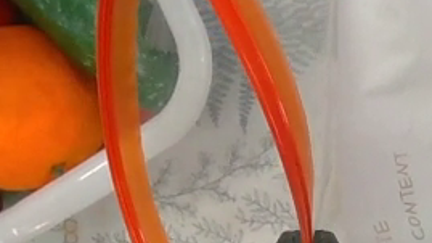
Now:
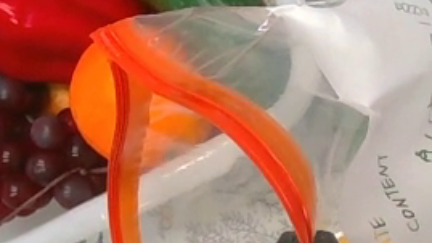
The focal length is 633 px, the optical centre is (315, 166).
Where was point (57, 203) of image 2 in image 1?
out of view
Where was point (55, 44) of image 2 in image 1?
out of view
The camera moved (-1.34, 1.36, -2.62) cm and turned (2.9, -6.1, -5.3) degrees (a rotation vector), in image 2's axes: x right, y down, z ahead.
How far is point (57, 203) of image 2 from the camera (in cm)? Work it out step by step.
Match in image 1: out of view, so can't triangulate
Estimated depth ≈ 36.9 cm
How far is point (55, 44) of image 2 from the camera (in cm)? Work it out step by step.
Match in image 1: out of view, so can't triangulate
Estimated depth ≈ 34.2 cm
